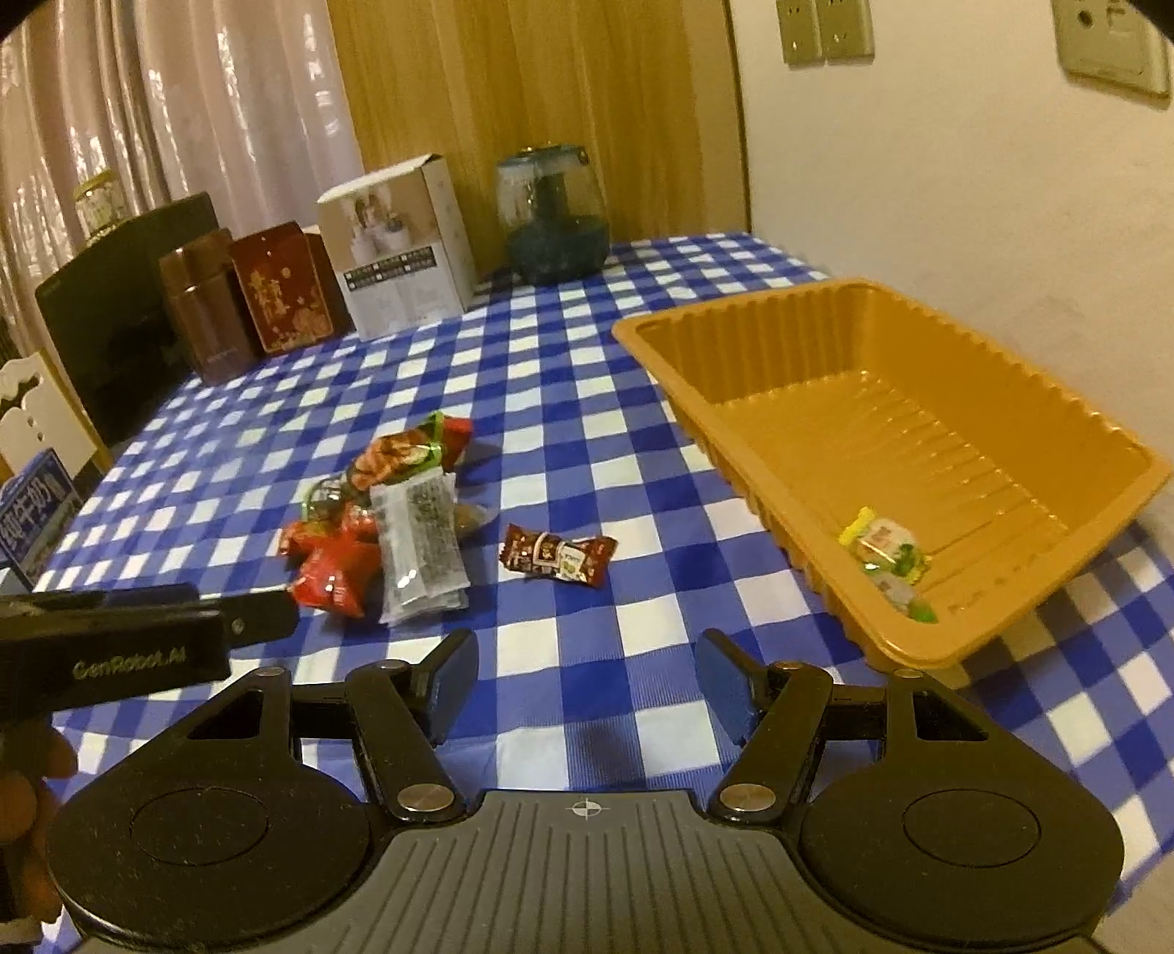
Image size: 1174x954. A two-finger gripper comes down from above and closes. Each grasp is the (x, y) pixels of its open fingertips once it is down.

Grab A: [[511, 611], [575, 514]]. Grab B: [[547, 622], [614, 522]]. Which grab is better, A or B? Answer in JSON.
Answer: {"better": "A", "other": "slips"}

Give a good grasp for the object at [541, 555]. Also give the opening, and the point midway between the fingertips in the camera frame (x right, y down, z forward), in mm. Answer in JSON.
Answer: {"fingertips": [[535, 589], [560, 533]], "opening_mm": 38, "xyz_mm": [-17, 26, 265]}

